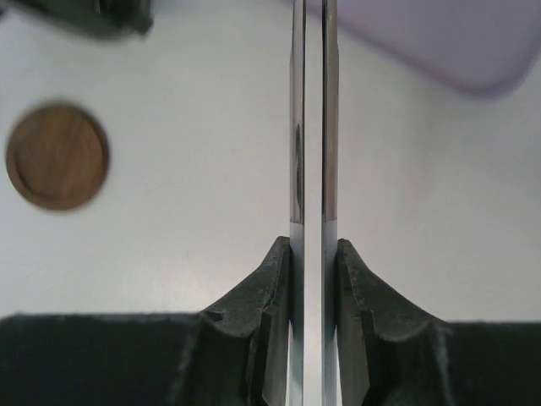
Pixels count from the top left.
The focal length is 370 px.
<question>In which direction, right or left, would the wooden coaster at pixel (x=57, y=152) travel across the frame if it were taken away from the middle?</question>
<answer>left</answer>
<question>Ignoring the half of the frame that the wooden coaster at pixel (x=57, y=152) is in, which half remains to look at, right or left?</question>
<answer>right</answer>
